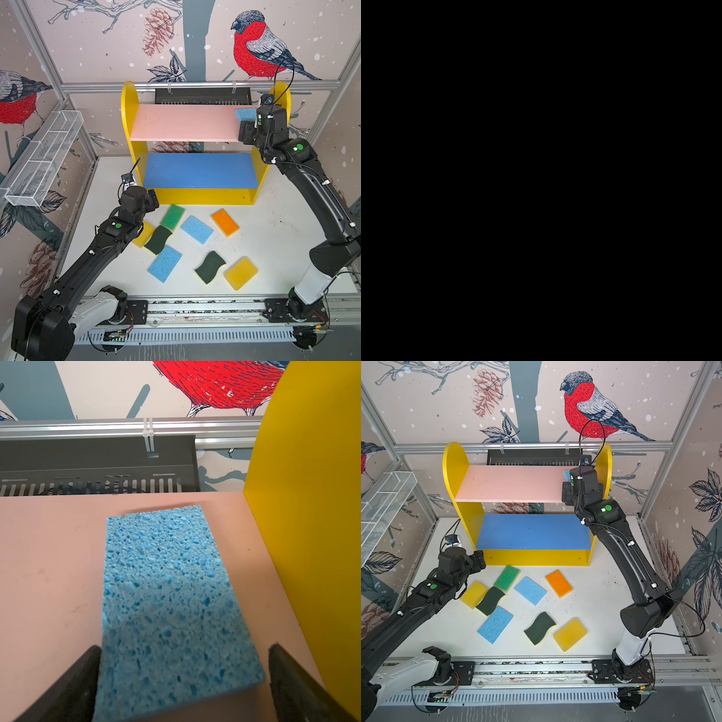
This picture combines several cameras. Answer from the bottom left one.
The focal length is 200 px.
From the end effector fingertips to the light blue rectangular foam sponge at (166, 594) it is 30 millimeters.
